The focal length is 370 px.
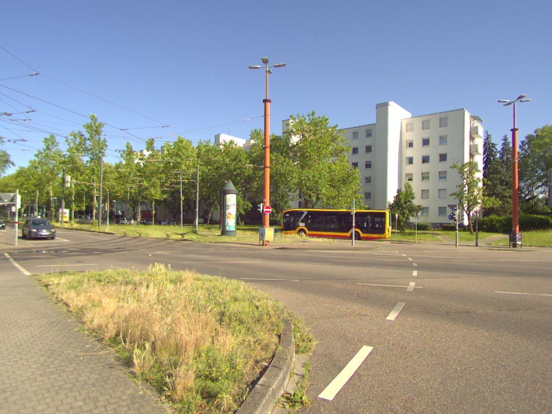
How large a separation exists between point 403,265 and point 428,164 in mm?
54283

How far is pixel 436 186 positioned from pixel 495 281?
55.8 metres

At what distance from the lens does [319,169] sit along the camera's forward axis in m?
46.0

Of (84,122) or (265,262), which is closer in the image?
(265,262)

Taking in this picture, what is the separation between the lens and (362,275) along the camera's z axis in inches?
383

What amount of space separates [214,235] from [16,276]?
2287cm

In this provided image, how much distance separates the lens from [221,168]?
51660 mm

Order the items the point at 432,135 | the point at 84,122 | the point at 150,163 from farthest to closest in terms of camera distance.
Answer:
the point at 432,135
the point at 150,163
the point at 84,122

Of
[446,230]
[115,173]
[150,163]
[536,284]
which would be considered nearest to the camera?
[536,284]

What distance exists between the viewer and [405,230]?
4968 centimetres

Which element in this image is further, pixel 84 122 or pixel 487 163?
pixel 487 163

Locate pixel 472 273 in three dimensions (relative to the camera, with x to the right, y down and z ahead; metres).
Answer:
(5.63, 1.84, 10.88)

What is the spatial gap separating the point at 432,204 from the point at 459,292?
57.9 metres

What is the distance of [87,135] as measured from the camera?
141 ft

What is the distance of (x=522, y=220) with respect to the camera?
172ft

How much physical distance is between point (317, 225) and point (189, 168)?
2725 centimetres

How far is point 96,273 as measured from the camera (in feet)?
26.5

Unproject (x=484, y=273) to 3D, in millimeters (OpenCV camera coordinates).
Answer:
(5995, 1842, 10918)

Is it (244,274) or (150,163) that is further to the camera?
(150,163)

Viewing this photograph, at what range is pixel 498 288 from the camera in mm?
8282

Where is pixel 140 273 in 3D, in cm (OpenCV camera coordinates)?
(-277, 130, 733)

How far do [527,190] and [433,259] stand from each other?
80.1 m

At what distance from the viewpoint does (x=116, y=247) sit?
61.1 feet
